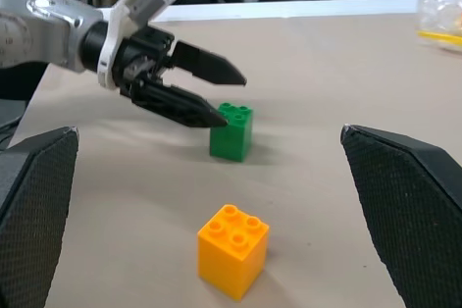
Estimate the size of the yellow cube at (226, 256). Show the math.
Real size ≈ 4.8 cm
Edges: (209, 283), (253, 216)
Size in the image = √((253 - 209)² + (283 - 216)²) = 80 px
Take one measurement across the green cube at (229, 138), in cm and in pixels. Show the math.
Real size ≈ 4.7 cm
Edges: (226, 159), (236, 106)
Size in the image = √((236 - 226)² + (159 - 106)²) = 54 px
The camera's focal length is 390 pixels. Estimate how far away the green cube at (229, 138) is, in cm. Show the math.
Distance = focal length × real size / size in the image = 390 × 4.7 / 54 = 33.9 cm
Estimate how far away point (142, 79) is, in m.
0.320
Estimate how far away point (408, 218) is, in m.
0.075
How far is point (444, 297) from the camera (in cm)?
6.5
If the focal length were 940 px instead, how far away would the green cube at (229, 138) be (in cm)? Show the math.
Distance = focal length × real size / size in the image = 940 × 4.7 / 54 = 81.8 cm
